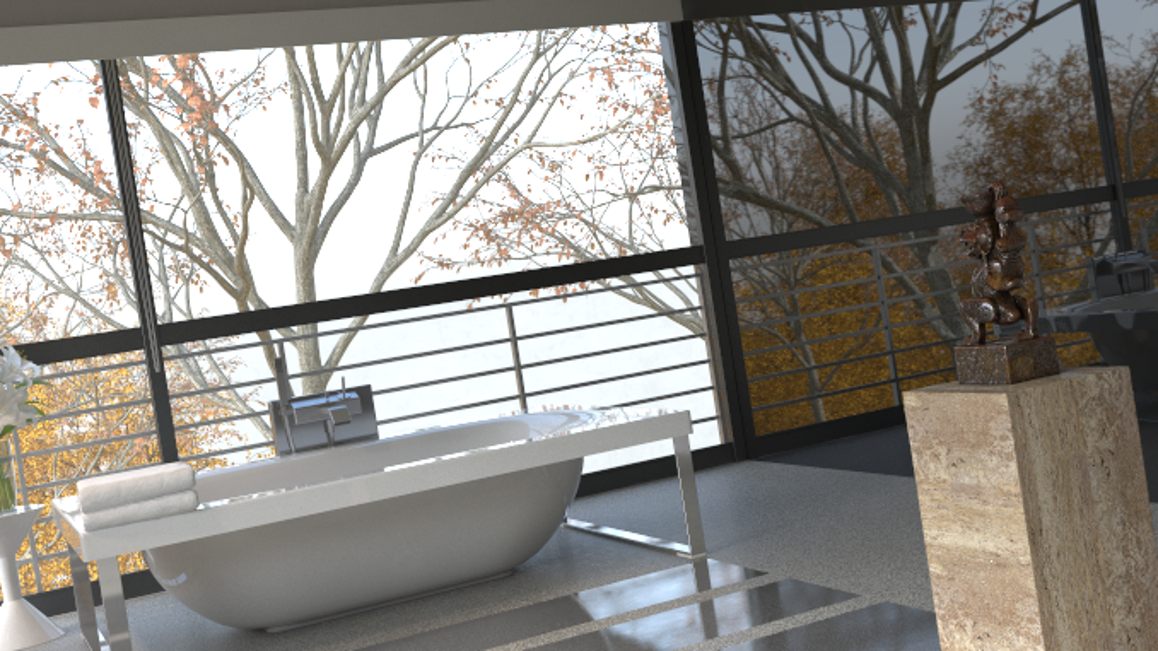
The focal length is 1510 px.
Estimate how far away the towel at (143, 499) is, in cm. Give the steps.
Opposite edges: (79, 506), (195, 483)
Actual size ≈ 35.2 cm
Size in the image = √((195 − 79)² + (506 − 483)²) = 118 px
Depth = focal length × actual size / size in the image = 1510 × 35.2 / 118 = 450.4 cm
